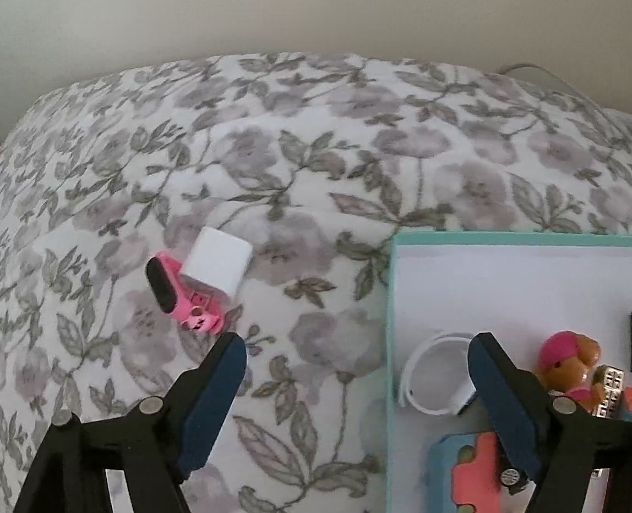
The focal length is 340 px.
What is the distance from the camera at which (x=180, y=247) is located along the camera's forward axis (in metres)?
0.27

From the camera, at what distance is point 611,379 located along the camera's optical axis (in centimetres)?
15.2

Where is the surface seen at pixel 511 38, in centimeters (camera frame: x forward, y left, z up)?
(30.5, -23.7, 27.6)

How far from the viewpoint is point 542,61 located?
31.1 cm

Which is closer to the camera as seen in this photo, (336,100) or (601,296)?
(601,296)

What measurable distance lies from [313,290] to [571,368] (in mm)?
179

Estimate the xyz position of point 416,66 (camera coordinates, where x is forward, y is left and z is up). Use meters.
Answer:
(0.346, -0.115, 0.227)

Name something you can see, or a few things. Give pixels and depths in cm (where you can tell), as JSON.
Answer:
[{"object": "green-edged tray", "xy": [538, 239], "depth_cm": 20.2}, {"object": "pink toy", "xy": [184, 298], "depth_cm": 20.2}, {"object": "white block", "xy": [216, 261], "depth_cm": 22.6}, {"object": "flowery cloth", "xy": [301, 155], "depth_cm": 29.2}, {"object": "white band", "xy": [436, 378]}]

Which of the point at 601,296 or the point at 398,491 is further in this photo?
the point at 601,296

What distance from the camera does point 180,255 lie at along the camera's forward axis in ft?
0.88

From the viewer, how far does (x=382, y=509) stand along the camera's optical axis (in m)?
0.16

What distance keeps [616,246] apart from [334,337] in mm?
238

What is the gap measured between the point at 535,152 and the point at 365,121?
0.17 metres

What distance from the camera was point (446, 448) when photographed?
159 mm

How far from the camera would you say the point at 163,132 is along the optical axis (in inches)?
13.90

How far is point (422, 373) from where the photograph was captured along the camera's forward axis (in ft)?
0.65

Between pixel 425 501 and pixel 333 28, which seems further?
pixel 333 28

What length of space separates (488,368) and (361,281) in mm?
149
